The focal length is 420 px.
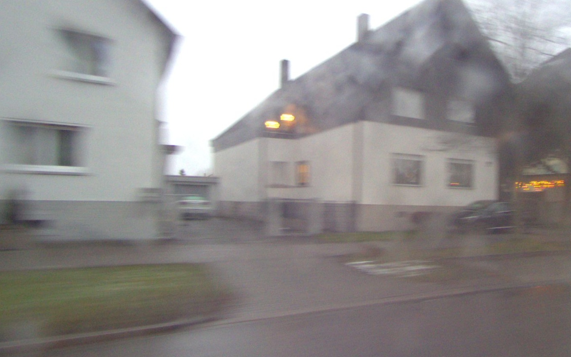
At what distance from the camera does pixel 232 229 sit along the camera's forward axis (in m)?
15.7

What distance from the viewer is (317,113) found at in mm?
20457

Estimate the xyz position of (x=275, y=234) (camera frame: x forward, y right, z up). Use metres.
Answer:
(14.04, -0.32, -1.81)

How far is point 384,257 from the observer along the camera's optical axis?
949 centimetres

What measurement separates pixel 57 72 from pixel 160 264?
7.71 m

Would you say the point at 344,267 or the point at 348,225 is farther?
the point at 348,225

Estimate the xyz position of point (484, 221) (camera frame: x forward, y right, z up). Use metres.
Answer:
(16.89, 8.46, -1.75)

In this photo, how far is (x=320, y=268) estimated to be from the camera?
8418mm

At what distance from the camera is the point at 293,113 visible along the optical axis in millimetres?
23174

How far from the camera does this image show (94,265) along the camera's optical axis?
799 centimetres

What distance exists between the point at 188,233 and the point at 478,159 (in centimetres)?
1400

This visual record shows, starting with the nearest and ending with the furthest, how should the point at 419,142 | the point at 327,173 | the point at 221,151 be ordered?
the point at 419,142
the point at 327,173
the point at 221,151

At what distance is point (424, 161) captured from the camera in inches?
719

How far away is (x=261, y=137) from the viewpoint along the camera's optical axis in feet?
73.7

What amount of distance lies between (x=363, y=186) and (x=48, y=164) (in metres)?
10.8

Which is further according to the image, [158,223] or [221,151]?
[221,151]

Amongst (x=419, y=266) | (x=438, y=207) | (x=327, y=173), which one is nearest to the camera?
(x=419, y=266)

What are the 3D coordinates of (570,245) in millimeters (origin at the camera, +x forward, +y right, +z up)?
(12141, 8941, -2003)

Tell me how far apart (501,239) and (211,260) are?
341 inches

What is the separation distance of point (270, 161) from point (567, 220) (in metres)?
16.7

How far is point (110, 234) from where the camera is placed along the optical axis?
13256mm

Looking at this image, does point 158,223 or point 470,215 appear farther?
point 470,215

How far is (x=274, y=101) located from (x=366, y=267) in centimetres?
1497
